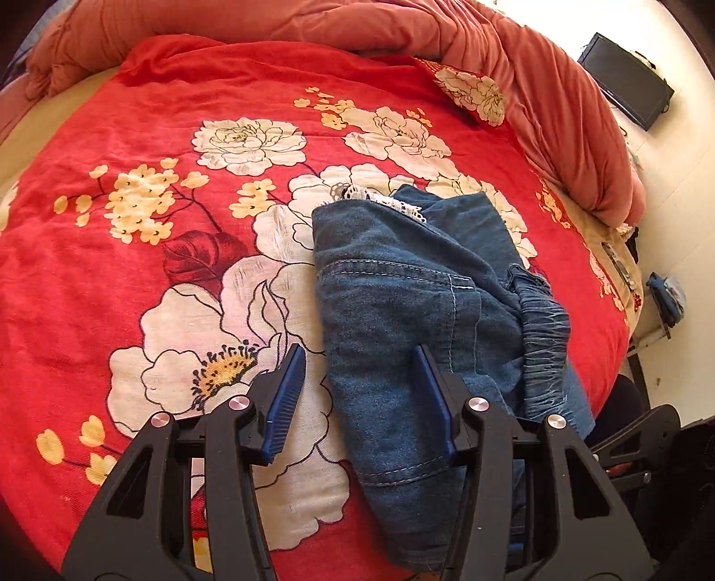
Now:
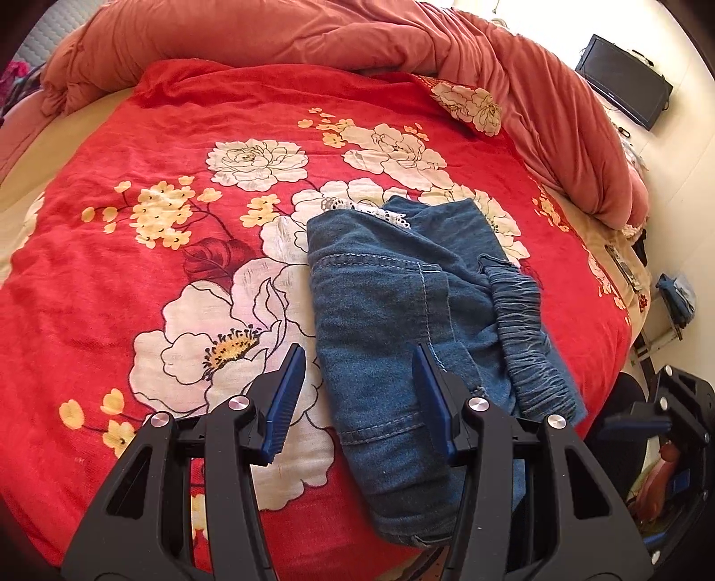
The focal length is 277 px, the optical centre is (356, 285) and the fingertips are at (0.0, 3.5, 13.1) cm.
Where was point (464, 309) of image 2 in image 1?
[491, 333]
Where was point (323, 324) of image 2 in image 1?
[338, 348]
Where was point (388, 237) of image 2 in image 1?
[412, 237]
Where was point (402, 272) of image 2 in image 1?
[432, 288]
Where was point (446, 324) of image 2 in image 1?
[469, 351]
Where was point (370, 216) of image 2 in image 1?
[389, 209]
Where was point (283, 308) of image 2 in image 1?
[283, 317]
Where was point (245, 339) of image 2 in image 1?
[240, 358]
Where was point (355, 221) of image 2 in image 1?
[373, 216]
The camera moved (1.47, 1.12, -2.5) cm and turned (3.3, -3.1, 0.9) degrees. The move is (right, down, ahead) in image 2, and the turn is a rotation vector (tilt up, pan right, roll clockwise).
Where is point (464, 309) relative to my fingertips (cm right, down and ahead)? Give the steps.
Same point in image 1: (491, 333)
Lens distortion: too large to triangulate
Depth by eye ≈ 14.5 cm
Right of the camera ≈ 6.0 cm
Down from the camera ≈ 1.3 cm
From the fingertips = (right, down, depth) − fingertips = (6.0, 1.3, 14.5) − (0.0, 3.5, 13.1) = (6.0, -2.2, 1.4) cm
Would closing now pinch that exact spot? no
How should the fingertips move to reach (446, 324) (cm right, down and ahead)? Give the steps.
Same point in image 1: (469, 351)
Lens distortion: too large to triangulate
Depth by eye ≈ 13.7 cm
Right of the camera ≈ 4.6 cm
Down from the camera ≈ 2.0 cm
From the fingertips = (right, down, depth) − fingertips = (4.6, 2.0, 13.7) − (0.0, 3.5, 13.1) = (4.6, -1.5, 0.6) cm
Would closing now pinch that exact spot? maybe
